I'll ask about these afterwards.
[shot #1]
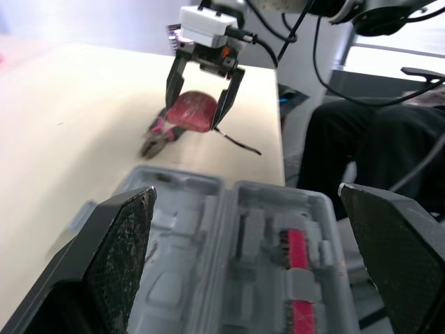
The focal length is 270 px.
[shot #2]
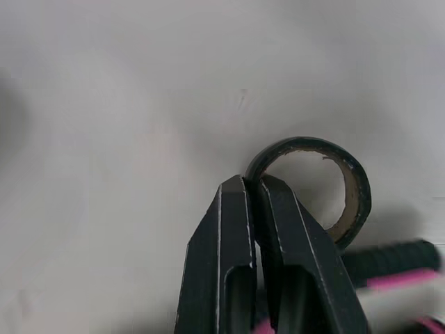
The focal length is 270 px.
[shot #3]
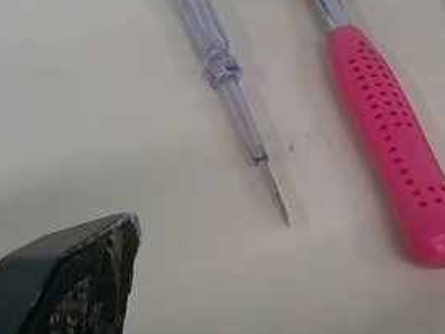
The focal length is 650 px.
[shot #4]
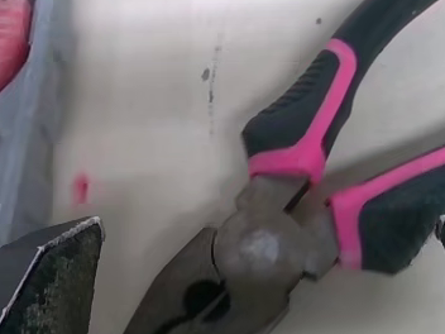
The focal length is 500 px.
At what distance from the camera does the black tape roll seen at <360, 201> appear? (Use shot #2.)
9.4 cm from the camera.
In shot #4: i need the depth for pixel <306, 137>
I'd estimate 11.9 cm.
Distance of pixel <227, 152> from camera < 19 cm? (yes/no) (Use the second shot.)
Yes
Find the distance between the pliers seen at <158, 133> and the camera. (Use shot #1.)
The pliers seen at <158, 133> sits about 41.9 cm away.
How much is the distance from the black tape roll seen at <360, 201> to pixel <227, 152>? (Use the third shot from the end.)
It's about 5.1 cm.
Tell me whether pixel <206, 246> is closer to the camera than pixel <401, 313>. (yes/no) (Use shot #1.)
No
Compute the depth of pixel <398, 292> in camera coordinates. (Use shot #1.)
About 6.9 cm.
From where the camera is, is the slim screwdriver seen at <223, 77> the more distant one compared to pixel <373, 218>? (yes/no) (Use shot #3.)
Yes
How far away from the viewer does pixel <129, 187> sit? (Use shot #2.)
Depth: 10.4 cm.
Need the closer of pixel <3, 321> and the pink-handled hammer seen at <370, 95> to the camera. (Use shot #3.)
Pretty sure it's pixel <3, 321>.
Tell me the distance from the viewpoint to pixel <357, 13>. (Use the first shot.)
Roughly 33.0 cm.
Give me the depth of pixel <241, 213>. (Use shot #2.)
Looks like 6.9 cm.
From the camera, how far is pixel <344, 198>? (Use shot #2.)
Its depth is about 10.3 cm.
